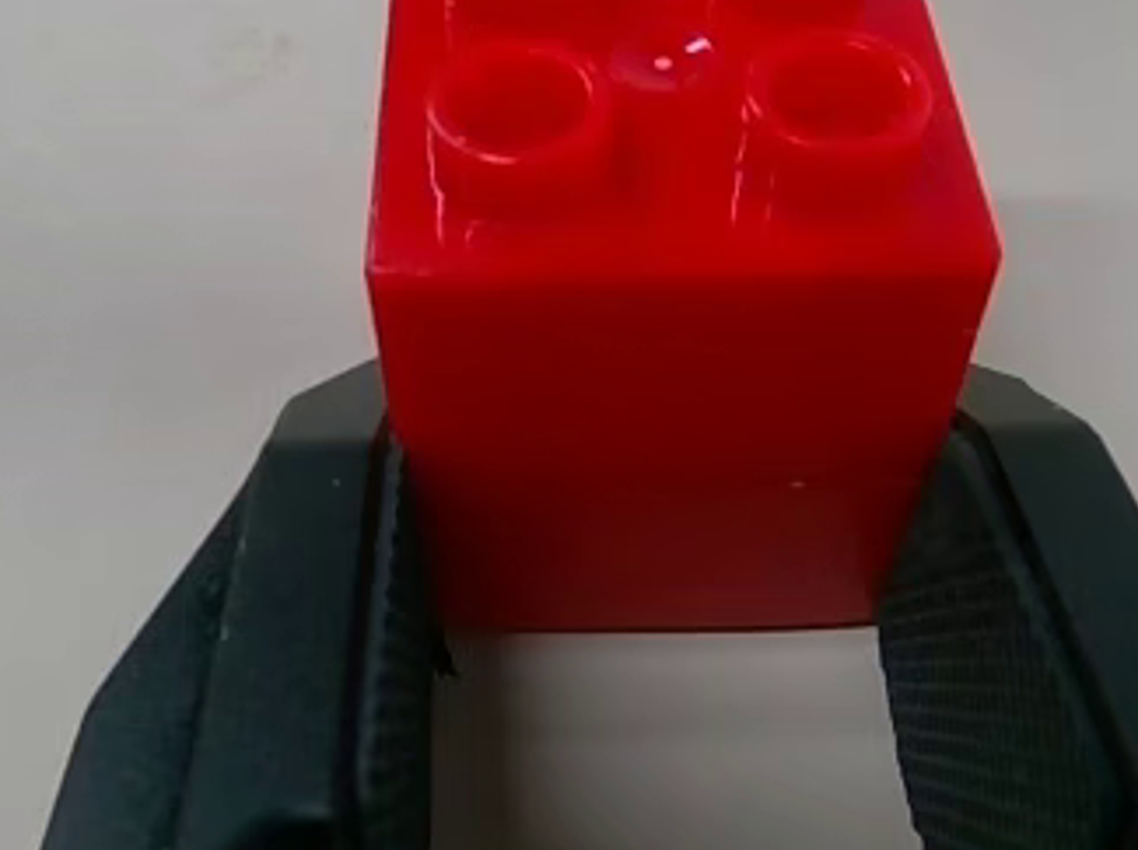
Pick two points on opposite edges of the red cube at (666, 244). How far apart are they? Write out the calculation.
Real size ≈ 3.2 cm
Endpoints: (369, 244), (996, 244)
Size in pixels = 996 − 369 = 627 px
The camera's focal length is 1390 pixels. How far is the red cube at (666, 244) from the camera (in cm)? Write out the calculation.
Distance from the camera = focal length × real size ÷ size in pixels = 1390 × 3.2 ÷ 627 = 7.1 cm
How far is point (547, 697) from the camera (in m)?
0.095
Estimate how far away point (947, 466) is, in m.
0.077
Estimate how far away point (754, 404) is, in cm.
7.5
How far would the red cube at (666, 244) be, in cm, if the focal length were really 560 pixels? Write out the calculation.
Distance from the camera = focal length × real size ÷ size in pixels = 560 × 3.2 ÷ 627 = 2.9 cm
